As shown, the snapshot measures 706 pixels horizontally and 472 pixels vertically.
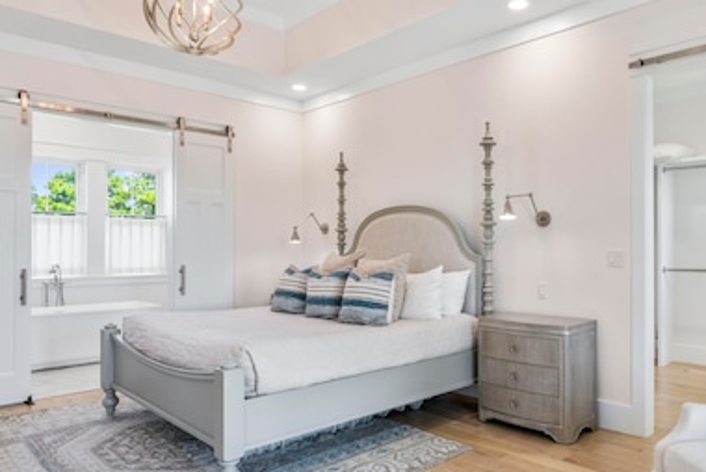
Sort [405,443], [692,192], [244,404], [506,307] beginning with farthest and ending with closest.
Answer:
[692,192], [506,307], [405,443], [244,404]

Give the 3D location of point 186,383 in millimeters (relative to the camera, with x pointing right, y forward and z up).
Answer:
(-864, 3123, -792)

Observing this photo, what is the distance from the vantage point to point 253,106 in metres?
5.93

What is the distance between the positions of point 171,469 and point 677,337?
4755mm

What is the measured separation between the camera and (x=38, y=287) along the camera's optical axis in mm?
7145

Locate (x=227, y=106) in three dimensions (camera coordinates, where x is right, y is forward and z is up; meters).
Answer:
(-1.20, 5.77, 1.28)

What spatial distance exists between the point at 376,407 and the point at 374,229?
2.11m

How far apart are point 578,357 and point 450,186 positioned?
1790 mm

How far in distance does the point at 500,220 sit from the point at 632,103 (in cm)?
122

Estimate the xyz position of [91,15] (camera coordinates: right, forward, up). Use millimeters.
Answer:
(-1868, 4410, 1611)

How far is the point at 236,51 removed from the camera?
16.8 ft

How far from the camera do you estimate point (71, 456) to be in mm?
3463

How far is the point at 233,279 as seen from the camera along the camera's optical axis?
5.77 m

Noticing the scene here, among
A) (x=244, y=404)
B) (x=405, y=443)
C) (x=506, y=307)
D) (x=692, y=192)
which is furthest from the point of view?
(x=692, y=192)

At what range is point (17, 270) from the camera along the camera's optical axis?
4.67 meters

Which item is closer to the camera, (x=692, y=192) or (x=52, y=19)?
(x=52, y=19)

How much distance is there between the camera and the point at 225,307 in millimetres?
5720

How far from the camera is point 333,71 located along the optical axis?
5160 mm

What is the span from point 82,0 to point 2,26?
626mm

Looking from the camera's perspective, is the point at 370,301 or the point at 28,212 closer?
the point at 370,301

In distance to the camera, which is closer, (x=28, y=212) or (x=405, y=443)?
(x=405, y=443)

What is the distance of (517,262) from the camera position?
13.1 feet

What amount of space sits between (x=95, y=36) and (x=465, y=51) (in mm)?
2831
